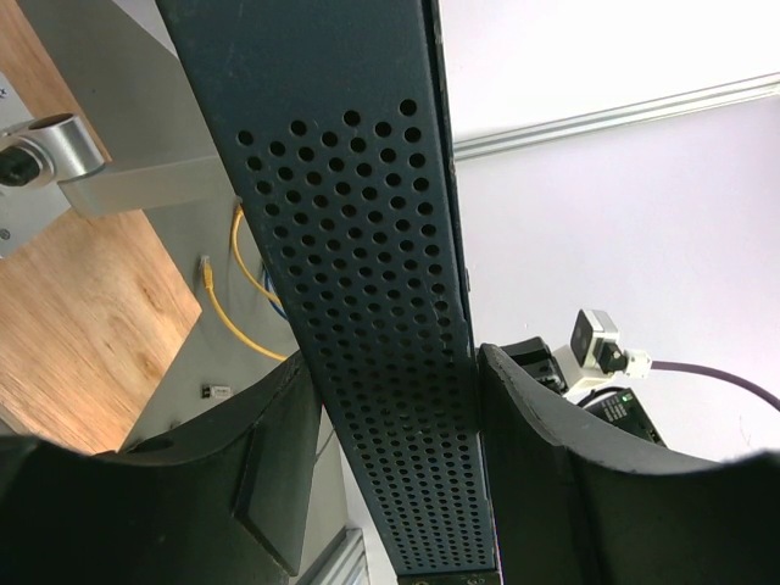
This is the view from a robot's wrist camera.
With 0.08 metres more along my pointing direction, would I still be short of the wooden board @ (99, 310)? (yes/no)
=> yes
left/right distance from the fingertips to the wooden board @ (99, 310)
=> left by 0.249 metres
